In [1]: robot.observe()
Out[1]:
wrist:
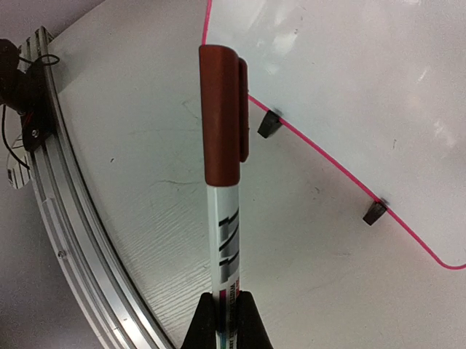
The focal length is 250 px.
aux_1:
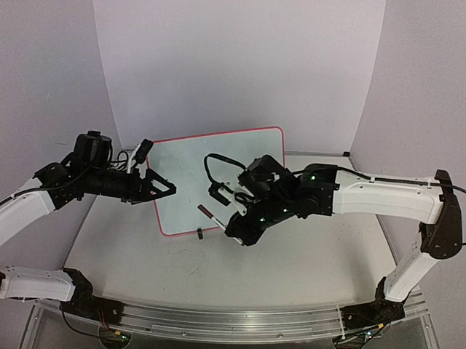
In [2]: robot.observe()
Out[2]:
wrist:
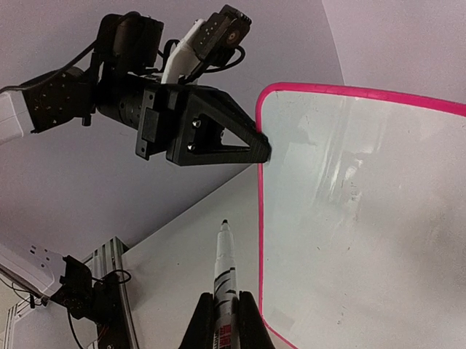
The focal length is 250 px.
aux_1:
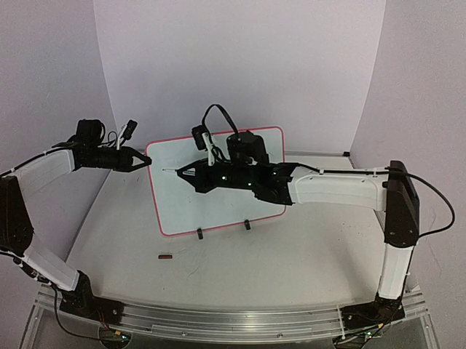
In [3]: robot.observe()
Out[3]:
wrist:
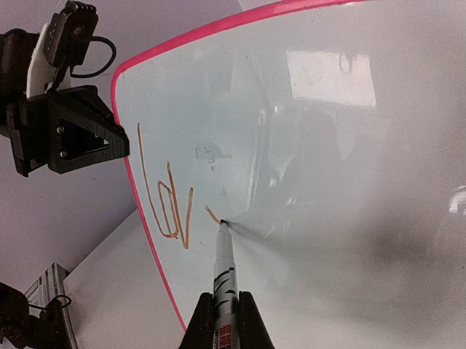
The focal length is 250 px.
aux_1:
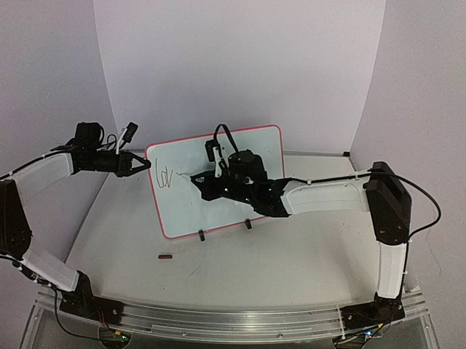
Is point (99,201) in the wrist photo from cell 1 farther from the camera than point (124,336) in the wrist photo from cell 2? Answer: No.
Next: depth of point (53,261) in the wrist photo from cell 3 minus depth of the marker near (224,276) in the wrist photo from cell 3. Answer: 0.370 m.
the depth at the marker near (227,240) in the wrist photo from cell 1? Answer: 0.081 m.
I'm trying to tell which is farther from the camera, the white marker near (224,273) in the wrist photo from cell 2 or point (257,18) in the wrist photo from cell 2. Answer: Point (257,18) in the wrist photo from cell 2.
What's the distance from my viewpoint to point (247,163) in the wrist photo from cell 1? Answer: 0.290 m.
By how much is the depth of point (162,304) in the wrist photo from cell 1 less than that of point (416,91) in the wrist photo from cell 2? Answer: 0.156 m.
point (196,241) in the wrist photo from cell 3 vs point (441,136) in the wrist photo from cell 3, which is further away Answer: Point (196,241) in the wrist photo from cell 3.
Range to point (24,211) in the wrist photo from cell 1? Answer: 0.310 m.
